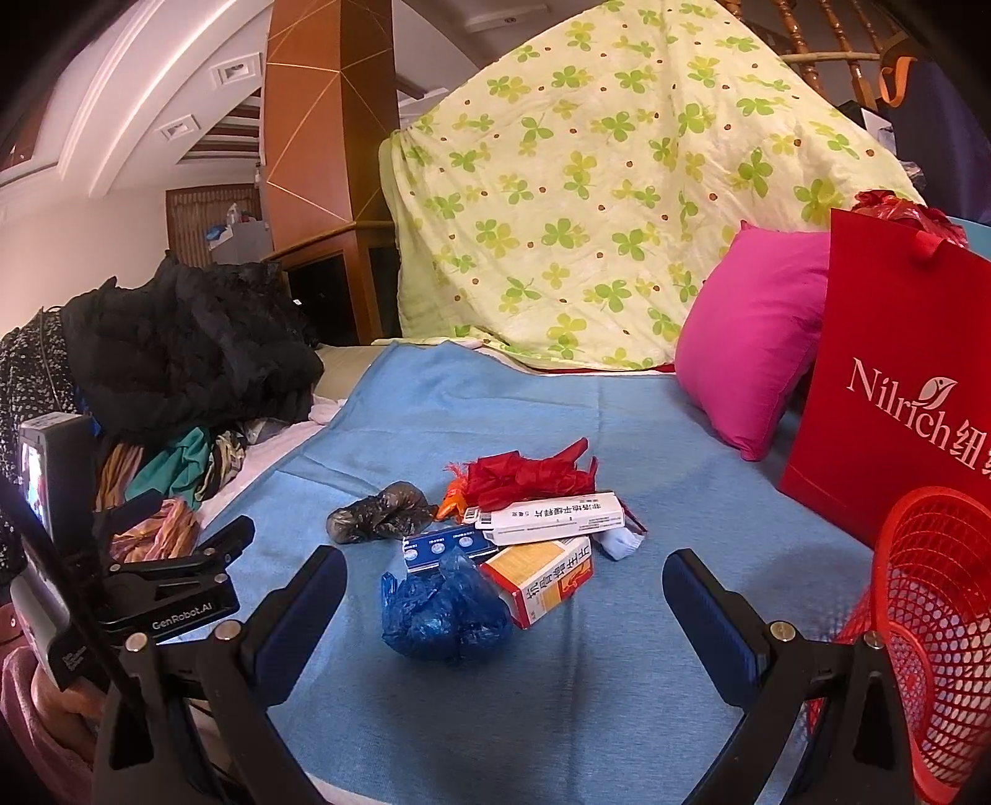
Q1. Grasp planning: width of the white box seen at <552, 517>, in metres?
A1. 0.033 metres or so.

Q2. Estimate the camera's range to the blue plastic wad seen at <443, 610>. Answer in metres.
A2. The blue plastic wad seen at <443, 610> sits about 0.246 metres away.

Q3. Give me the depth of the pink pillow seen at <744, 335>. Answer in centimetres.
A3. It's about 44.1 centimetres away.

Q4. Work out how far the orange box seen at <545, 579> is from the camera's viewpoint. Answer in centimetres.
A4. The camera is 27.4 centimetres from the orange box seen at <545, 579>.

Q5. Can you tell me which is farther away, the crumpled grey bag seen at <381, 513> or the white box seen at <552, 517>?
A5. the crumpled grey bag

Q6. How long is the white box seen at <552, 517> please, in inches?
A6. It's 4.5 inches long.

